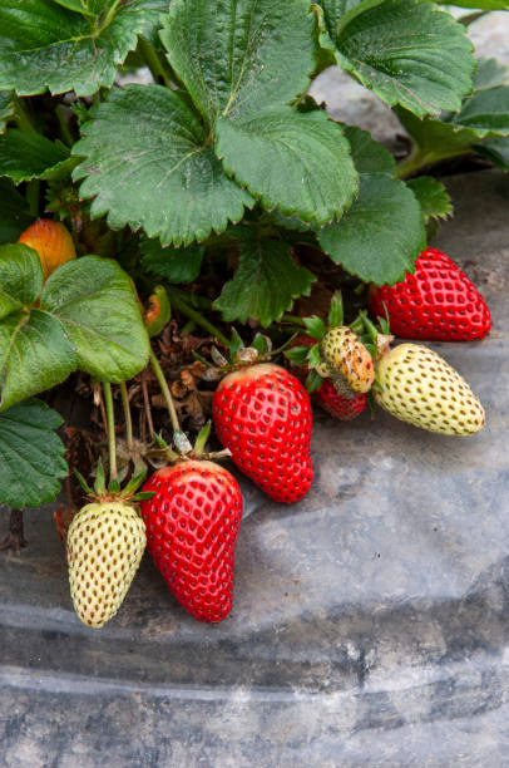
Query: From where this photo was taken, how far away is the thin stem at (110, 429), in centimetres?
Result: Approximately 39.4 centimetres
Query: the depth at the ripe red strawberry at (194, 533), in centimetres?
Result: Approximately 37.4 centimetres
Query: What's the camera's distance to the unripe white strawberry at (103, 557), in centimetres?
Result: Approximately 36.6 centimetres
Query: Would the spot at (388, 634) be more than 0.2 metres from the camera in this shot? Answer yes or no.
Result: Yes
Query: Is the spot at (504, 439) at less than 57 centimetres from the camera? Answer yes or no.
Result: Yes
